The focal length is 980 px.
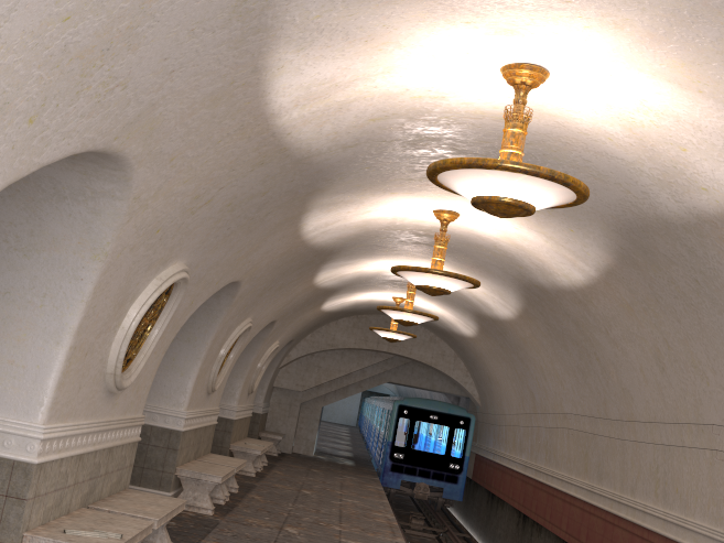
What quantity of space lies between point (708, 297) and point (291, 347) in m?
16.9

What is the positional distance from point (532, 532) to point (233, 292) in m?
8.65

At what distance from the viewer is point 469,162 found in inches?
225

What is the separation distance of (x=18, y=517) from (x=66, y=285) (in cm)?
157

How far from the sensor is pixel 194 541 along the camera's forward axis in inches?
408

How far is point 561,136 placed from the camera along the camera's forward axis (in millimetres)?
7334

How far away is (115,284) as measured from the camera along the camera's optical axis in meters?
6.91

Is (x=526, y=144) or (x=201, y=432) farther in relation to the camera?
(x=201, y=432)

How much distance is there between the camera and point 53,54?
3.84 metres

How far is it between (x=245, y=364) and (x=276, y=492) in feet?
9.52

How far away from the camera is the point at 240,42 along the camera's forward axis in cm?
493

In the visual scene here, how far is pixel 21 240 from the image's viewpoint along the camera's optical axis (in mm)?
6332

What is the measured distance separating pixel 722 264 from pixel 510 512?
43.8 feet

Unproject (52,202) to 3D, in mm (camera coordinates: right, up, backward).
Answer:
(-1949, 437, -6063)

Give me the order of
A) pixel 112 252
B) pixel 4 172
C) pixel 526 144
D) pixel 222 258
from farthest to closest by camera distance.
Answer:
pixel 222 258, pixel 526 144, pixel 112 252, pixel 4 172

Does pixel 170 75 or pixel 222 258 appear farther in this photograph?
pixel 222 258

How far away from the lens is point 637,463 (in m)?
11.9

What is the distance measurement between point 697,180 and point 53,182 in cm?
430

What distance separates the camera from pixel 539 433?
58.2ft

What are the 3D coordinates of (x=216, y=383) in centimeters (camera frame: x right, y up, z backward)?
(-214, -165, -1429)

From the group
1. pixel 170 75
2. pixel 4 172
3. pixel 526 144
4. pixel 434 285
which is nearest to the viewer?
pixel 4 172

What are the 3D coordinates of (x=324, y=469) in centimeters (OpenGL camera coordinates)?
(-89, -469, -2325)

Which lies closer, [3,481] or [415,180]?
[3,481]
